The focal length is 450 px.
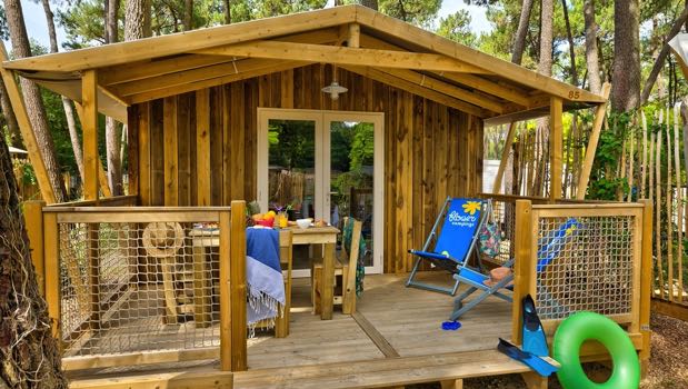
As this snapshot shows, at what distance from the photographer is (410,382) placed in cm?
272

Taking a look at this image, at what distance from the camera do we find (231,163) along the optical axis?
207 inches

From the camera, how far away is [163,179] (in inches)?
200

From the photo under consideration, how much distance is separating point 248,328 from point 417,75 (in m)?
3.32

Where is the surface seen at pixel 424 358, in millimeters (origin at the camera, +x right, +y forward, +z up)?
(541, 3021, -1109)

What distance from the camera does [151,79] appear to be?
14.7 ft

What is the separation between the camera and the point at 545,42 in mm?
8883

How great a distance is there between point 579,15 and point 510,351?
1590 cm

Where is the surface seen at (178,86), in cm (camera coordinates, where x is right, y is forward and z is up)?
(-178, 481, 117)

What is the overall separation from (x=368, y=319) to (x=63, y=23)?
15.4m

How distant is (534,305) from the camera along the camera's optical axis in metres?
3.09

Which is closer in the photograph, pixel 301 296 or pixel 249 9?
pixel 301 296

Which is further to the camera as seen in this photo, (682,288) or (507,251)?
(507,251)

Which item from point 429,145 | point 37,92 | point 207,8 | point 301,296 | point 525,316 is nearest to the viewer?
point 525,316

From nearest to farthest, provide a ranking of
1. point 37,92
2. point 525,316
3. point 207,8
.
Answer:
1. point 525,316
2. point 37,92
3. point 207,8

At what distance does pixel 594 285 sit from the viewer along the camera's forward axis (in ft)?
14.0

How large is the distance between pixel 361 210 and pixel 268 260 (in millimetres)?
2467

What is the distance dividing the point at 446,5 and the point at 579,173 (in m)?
12.3

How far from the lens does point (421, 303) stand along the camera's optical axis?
4488mm

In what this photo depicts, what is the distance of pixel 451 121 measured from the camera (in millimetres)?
5934

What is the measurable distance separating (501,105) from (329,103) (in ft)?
6.89

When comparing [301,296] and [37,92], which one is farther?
[37,92]

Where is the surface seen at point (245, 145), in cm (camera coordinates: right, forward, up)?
(-117, 528, 58)
